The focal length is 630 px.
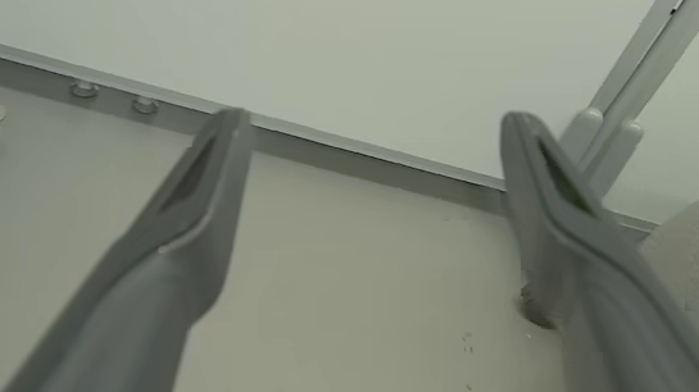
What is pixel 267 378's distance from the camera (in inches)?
26.60

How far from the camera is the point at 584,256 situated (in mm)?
78

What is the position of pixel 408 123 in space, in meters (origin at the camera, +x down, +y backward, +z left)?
(-0.101, -0.873, -0.084)

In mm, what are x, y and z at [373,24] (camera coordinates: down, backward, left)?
(-215, -771, -32)

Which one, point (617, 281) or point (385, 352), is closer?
point (617, 281)

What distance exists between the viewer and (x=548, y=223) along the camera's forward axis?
0.272 feet

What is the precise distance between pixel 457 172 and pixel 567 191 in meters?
0.85

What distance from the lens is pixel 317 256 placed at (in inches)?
32.05

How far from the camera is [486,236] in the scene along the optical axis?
95.4cm

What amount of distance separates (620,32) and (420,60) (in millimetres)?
261

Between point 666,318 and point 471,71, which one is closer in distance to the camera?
point 666,318

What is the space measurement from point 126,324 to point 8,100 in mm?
884

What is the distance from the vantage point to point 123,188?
2.592ft

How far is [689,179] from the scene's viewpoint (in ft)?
3.11

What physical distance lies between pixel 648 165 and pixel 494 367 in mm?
395

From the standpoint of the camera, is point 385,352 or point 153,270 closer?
point 153,270

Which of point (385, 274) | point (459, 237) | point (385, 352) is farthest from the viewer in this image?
point (459, 237)

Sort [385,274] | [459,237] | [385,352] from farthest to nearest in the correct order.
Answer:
[459,237], [385,274], [385,352]

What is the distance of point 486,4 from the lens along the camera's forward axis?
75.5 cm

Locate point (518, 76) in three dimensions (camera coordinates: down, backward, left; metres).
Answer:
(-0.160, -0.825, -0.228)

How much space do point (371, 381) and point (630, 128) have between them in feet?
1.64

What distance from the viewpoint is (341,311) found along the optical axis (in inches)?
30.24

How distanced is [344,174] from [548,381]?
386mm
